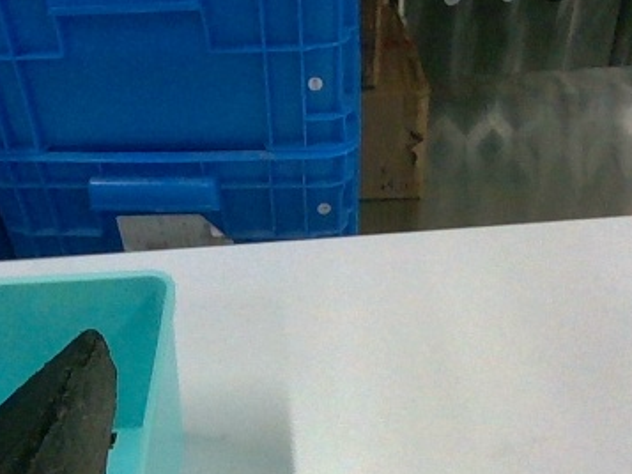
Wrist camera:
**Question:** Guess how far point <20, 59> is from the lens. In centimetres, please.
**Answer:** Point <20, 59> sits about 51.0 centimetres away.

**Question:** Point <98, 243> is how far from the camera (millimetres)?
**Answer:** Around 606 millimetres.

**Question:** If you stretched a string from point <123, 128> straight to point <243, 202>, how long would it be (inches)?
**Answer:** Approximately 4.4 inches.

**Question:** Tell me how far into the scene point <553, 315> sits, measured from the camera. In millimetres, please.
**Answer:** I'd say 464 millimetres.

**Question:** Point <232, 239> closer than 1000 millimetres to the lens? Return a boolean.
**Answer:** true

